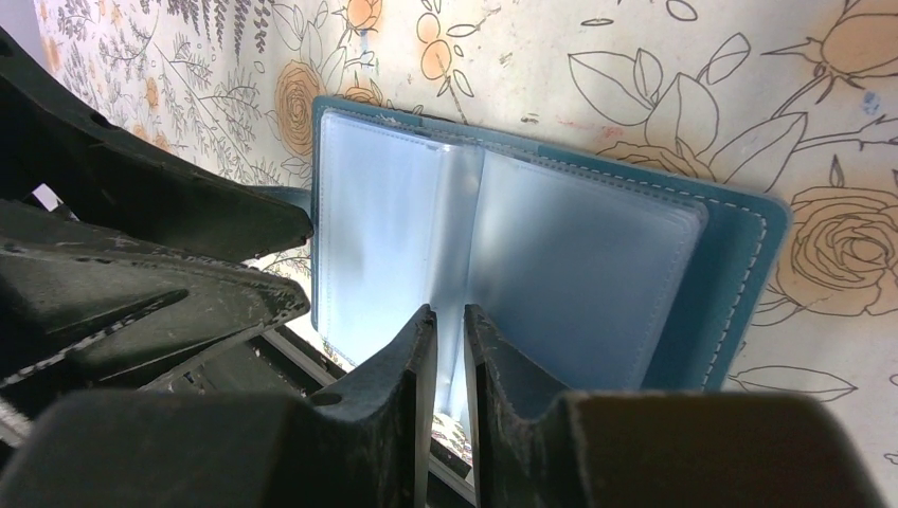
side-to-side offset of the sleeve seen at (572, 264) from fingertips
Tell me briefly.
Just about 3.2 centimetres to the right.
What distance is the sleeve seen at (572, 264) from the camera at? Answer in a sentence.
It's 11.9 centimetres away.
